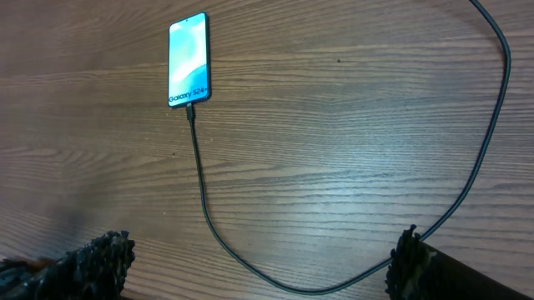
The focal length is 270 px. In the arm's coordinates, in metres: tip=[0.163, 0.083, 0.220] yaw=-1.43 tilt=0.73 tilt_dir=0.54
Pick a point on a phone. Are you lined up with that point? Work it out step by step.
Phone: pixel (189, 87)
Spot straight below the gripper: (331, 224)
Offset right in the picture ≈ -0.204 m
Offset up in the picture ≈ 0.201 m
Picture right, in the arm's axes = (cos(yaw), sin(yaw)) = (cos(-1.43), sin(-1.43)) = (0.140, -0.990)
Picture up, in the arm's axes = (-sin(yaw), cos(yaw)) = (0.990, 0.140)
Move = offset right × picture right + offset up × picture up = -0.204 × (0.140, -0.990) + 0.201 × (0.990, 0.140) = (0.170, 0.230) m
Goal = tip + move = (0.163, 0.083) + (0.170, 0.230) = (0.333, 0.313) m
Length of the move = √(0.170² + 0.230²) = 0.286 m
Lined up (within 0.02 m)? 0.286 ≥ 0.02, so no
